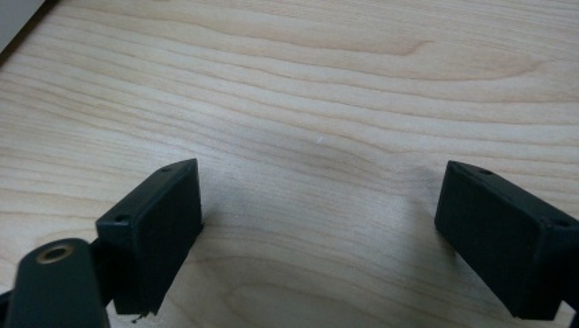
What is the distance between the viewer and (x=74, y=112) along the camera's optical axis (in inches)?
4.87

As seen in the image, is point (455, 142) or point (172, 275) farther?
point (455, 142)

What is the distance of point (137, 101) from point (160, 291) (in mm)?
88

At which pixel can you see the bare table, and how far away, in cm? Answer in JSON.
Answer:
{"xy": [307, 88], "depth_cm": 12.9}

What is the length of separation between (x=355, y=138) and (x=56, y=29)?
15.7cm

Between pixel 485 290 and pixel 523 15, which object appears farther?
pixel 523 15

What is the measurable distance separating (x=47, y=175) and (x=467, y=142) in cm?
16.1

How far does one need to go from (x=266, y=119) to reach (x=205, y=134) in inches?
1.00

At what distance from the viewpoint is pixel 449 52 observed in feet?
0.45

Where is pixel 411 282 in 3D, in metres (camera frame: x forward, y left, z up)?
(0.093, -0.039, -0.037)

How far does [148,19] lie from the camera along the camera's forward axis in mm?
151

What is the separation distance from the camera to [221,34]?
0.14 m

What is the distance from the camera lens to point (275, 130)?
11.9 centimetres

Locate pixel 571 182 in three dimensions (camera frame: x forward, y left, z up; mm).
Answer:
(108, -103, -7)

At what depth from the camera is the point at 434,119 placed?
0.12 m

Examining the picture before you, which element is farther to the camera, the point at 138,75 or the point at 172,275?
the point at 138,75

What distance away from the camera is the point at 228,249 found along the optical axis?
0.321 ft

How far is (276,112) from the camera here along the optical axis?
0.12m
